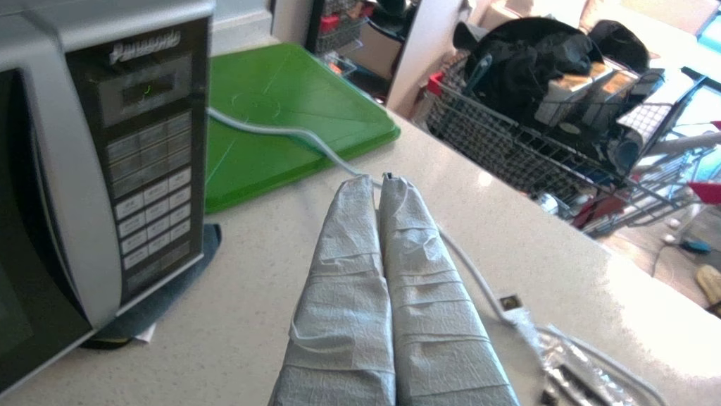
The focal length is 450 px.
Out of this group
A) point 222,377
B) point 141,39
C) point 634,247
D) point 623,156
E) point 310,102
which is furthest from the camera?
point 634,247

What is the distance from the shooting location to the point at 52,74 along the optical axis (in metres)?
0.223

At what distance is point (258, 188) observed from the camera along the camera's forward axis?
0.613 m

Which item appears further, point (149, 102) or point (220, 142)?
point (220, 142)

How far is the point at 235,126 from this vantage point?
2.272 ft

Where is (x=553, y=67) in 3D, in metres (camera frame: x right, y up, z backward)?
(0.537, 0.381, -1.320)

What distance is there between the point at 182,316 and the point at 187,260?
79 millimetres

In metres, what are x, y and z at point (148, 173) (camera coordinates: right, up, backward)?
(-0.149, 0.021, -0.309)

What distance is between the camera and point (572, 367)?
565 millimetres

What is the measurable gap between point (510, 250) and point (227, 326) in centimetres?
44.3

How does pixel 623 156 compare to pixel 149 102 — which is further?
pixel 623 156

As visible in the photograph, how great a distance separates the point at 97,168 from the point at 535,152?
1243 mm

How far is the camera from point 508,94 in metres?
1.341

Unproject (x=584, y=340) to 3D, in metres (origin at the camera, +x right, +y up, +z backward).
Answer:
(0.293, -0.181, -0.610)

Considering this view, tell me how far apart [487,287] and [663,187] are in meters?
0.896

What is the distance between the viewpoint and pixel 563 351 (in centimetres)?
58.0

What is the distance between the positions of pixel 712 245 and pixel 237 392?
10.840 feet

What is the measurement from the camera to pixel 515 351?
22.06 inches

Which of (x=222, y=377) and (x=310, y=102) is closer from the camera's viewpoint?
(x=222, y=377)

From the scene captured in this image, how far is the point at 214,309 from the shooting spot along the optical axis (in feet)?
1.559

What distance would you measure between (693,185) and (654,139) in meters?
0.140

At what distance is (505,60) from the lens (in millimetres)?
1333

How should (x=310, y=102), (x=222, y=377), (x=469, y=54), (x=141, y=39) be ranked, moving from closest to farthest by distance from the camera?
1. (x=141, y=39)
2. (x=222, y=377)
3. (x=310, y=102)
4. (x=469, y=54)
